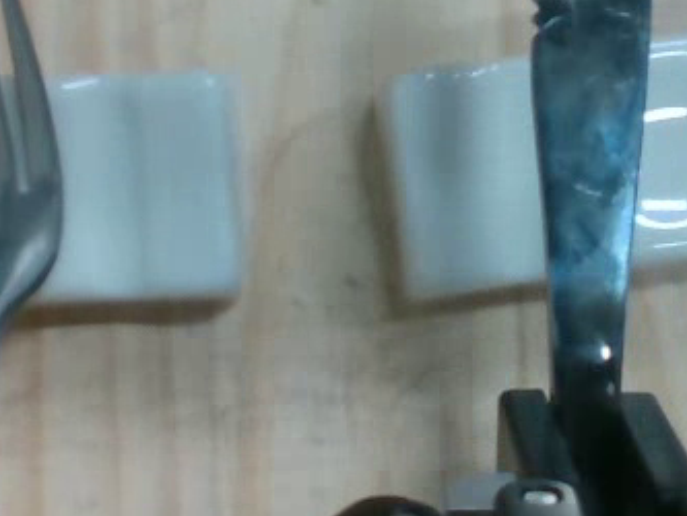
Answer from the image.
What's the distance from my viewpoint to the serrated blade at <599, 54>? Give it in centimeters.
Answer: It's roughly 16.9cm from the lens.
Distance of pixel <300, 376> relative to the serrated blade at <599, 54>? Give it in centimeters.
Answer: Estimated: 10.9cm.
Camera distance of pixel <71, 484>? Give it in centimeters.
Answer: Maybe 25.2cm.
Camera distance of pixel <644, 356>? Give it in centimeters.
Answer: That's 25.5cm.
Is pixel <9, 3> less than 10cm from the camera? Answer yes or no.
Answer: No.
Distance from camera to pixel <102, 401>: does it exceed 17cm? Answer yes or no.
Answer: Yes.
